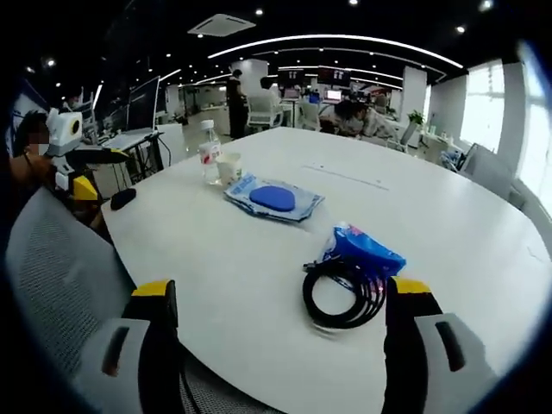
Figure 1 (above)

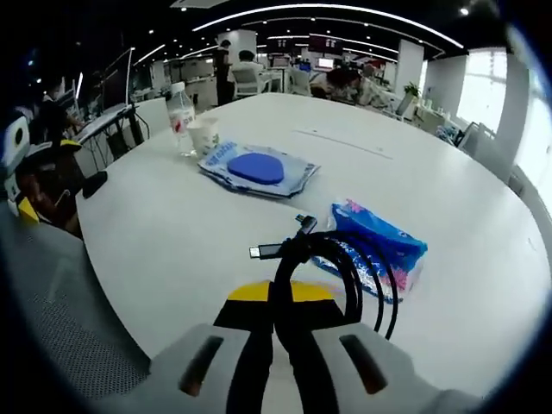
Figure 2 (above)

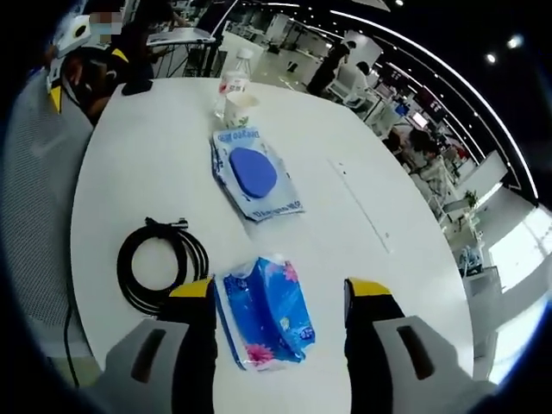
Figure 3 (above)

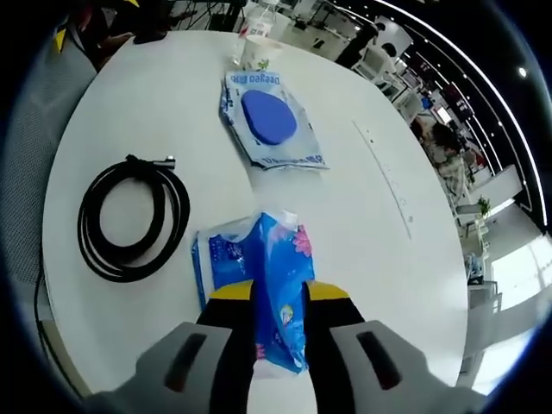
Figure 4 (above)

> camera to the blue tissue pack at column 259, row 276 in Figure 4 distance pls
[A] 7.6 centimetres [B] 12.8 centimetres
B
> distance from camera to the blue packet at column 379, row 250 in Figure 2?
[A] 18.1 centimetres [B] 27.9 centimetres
A
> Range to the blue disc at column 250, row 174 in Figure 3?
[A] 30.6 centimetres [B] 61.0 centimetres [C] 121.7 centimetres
A
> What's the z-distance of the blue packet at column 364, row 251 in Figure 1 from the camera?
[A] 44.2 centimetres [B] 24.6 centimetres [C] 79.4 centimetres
B
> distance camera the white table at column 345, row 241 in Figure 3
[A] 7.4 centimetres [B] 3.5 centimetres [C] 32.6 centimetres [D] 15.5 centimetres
C
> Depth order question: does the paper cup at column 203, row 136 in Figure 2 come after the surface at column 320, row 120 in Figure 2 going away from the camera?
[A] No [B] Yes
A
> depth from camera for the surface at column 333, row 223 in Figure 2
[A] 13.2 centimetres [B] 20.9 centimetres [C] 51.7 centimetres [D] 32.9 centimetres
B
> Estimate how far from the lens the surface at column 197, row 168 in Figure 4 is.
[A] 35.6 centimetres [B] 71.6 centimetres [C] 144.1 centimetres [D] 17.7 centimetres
D
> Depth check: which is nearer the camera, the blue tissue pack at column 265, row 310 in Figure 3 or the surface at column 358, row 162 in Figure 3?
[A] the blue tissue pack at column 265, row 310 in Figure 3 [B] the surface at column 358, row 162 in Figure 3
A
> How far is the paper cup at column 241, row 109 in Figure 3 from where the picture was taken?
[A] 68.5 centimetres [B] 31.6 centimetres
B
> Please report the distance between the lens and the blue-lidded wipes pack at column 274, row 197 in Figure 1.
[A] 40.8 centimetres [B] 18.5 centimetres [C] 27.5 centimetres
A
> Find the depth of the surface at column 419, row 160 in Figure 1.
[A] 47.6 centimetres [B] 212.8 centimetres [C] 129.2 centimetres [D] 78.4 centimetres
D
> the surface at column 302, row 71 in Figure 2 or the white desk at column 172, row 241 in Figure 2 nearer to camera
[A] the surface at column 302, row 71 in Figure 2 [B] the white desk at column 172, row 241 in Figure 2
B
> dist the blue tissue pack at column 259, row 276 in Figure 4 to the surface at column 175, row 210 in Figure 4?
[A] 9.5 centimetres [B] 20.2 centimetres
A
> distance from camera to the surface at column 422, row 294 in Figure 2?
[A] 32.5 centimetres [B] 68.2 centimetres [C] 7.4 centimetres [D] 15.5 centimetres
D
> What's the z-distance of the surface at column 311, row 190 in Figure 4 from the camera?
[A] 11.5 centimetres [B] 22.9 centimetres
B
